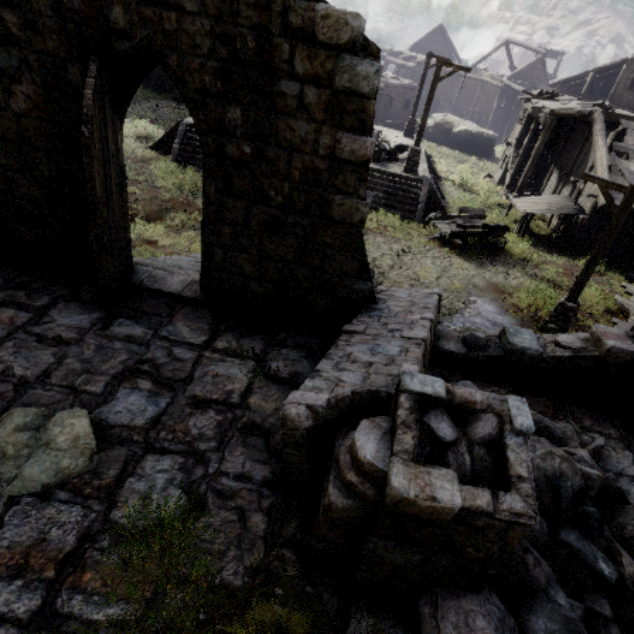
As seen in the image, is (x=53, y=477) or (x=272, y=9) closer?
(x=53, y=477)

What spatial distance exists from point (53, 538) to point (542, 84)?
56715mm

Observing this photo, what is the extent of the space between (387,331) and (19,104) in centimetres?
688

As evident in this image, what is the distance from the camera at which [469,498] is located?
12.5 ft

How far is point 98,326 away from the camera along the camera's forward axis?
26.0 feet

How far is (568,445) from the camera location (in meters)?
7.31

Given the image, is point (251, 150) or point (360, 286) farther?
point (360, 286)

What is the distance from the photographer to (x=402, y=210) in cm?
2166

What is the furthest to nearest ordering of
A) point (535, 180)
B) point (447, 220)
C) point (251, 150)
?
point (535, 180)
point (447, 220)
point (251, 150)

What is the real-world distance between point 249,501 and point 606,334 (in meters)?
7.13

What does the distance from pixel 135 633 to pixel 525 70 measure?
176ft

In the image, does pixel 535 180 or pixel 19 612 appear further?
pixel 535 180

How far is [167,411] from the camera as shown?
6505 millimetres

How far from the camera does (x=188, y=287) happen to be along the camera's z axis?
9348 mm

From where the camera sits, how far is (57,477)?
5243 millimetres

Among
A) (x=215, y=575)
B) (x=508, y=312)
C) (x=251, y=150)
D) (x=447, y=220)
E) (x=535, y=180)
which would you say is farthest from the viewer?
(x=535, y=180)

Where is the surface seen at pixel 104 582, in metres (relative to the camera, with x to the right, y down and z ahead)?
(-2.13, 2.67, 4.40)

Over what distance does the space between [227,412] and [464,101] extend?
163 feet

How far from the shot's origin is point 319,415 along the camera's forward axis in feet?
16.4

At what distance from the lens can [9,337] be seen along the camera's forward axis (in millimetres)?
7261

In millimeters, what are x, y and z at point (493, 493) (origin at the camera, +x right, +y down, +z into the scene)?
(1585, 1588, 3862)

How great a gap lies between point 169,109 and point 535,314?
2693 cm

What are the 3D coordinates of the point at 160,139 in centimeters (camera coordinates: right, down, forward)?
(-744, -838, 2303)
